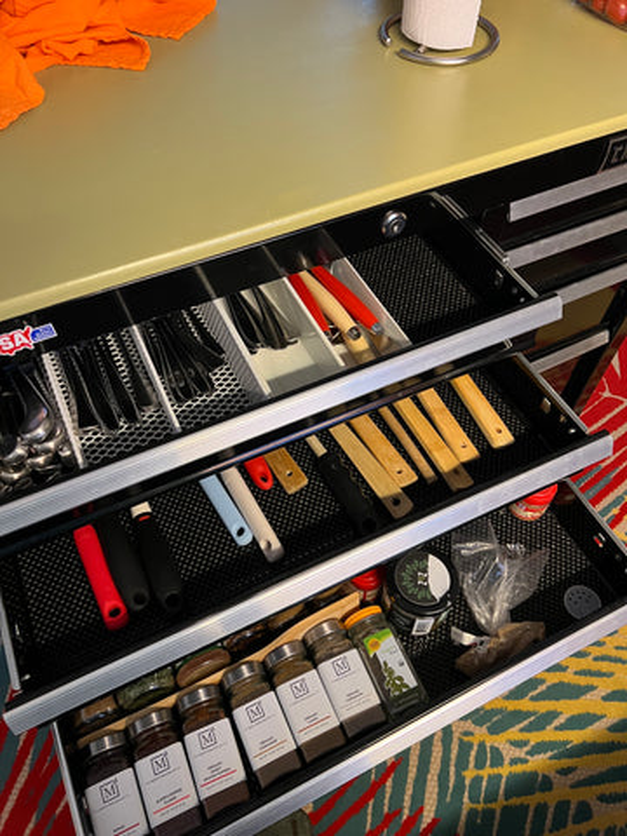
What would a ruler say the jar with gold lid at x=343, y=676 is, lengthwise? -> 11.1 centimeters
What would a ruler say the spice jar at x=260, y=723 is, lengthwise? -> 11.2 centimeters
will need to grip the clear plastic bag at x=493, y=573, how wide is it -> 11.3 centimeters
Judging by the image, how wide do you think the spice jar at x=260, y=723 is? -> 4.5 centimeters
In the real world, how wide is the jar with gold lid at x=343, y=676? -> 4.3 centimeters
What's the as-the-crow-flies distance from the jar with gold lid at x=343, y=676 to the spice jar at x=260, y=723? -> 9.2 centimeters
